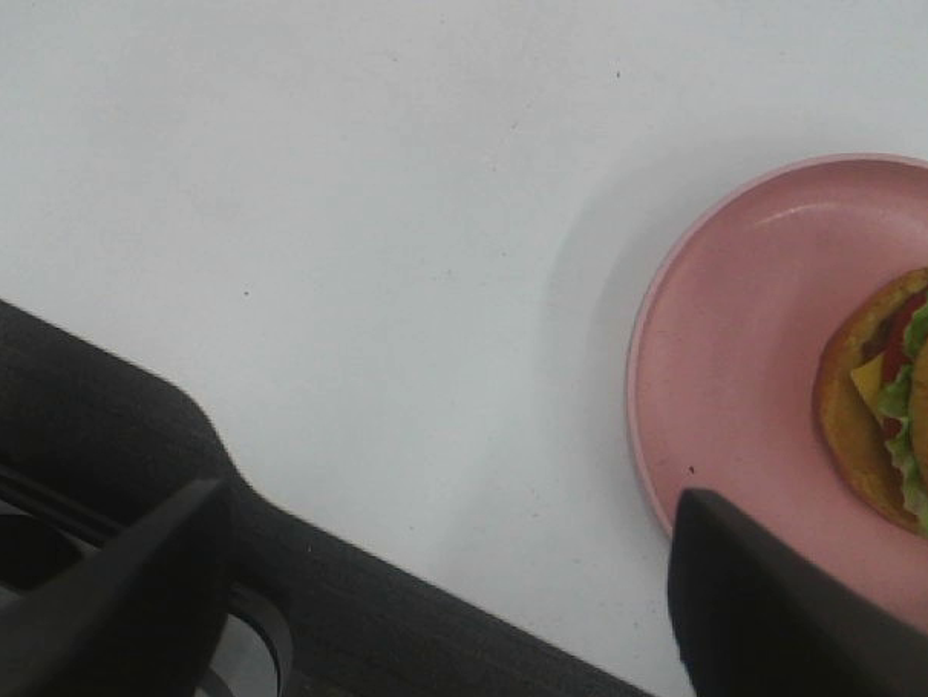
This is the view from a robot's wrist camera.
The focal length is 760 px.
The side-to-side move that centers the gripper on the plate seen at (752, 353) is 125 mm to the right.
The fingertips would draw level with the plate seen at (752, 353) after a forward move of 193 mm.
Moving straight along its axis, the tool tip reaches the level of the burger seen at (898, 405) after 144 mm.
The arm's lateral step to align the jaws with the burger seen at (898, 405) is 158 mm to the right.
